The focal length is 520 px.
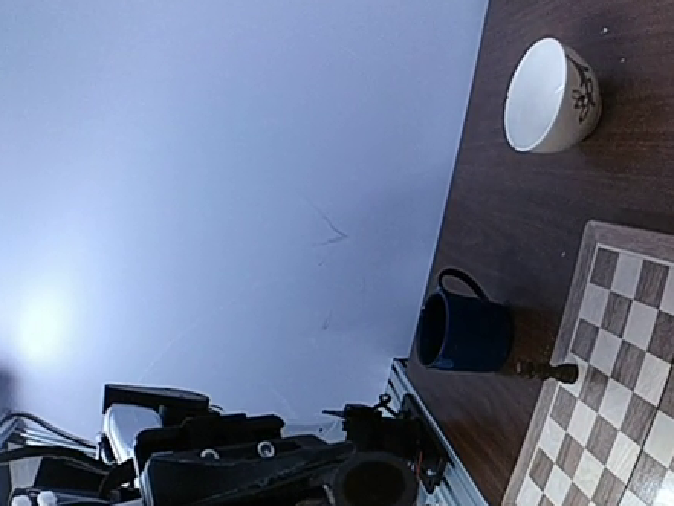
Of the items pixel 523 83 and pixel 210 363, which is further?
pixel 210 363

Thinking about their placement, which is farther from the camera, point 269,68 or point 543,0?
point 269,68

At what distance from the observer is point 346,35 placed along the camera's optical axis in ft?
2.68

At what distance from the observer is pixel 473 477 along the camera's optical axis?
22.26 inches

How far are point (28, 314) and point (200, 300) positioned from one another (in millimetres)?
339

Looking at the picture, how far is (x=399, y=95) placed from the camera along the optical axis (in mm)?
840

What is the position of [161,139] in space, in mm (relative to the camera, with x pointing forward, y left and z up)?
(812, 291, 186)

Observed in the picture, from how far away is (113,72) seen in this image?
0.78 meters

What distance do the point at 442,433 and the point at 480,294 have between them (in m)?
0.21

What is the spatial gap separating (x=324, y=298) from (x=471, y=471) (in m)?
0.41

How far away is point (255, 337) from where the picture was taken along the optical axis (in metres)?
0.90

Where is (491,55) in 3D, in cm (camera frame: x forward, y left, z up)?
(74.3, -23.7, 30.8)

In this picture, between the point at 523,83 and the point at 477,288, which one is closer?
the point at 523,83

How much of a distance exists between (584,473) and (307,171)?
0.64 meters

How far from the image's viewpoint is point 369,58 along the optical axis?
82.6 centimetres

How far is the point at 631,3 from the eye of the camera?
40.5 cm

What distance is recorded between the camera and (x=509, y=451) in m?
0.50

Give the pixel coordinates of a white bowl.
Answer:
[550,95]
